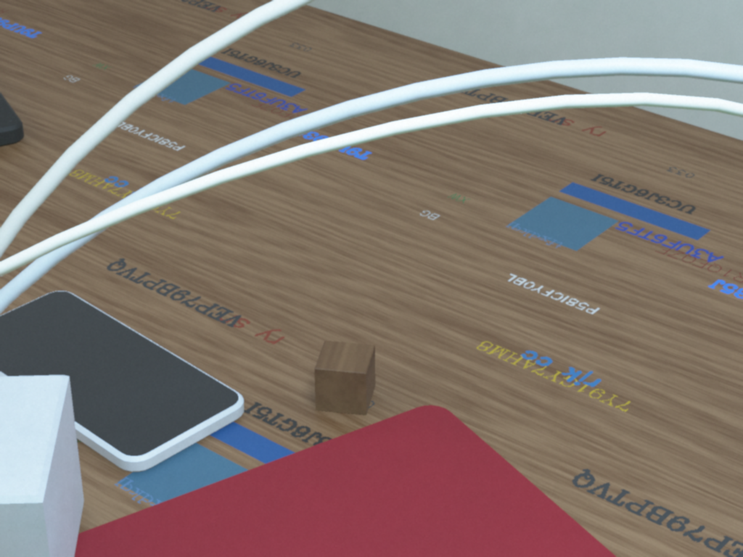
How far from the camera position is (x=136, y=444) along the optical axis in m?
0.739

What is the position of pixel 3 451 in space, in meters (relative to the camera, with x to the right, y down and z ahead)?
(-0.137, 0.065, 0.636)

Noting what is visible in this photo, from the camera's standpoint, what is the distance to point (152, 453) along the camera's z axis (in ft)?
2.408

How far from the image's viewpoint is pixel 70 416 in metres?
0.681

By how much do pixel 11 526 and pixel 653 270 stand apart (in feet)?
1.281

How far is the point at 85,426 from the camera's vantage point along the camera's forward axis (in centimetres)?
75.0

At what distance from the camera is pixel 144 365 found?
791mm

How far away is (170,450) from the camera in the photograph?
74.1cm

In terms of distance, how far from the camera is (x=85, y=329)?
81.8 centimetres

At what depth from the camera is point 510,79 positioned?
0.597 metres

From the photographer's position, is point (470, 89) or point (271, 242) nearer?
point (470, 89)

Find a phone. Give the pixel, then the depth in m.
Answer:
(115, 381), 0.780 m

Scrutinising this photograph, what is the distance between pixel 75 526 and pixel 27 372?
0.395 ft

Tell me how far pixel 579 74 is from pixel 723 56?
0.423 meters

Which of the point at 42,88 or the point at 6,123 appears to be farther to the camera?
the point at 42,88

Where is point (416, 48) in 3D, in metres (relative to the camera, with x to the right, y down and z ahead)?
(0.029, -0.152, 1.124)

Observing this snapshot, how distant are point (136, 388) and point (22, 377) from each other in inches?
4.06

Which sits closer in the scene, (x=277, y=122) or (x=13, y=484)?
(x=13, y=484)
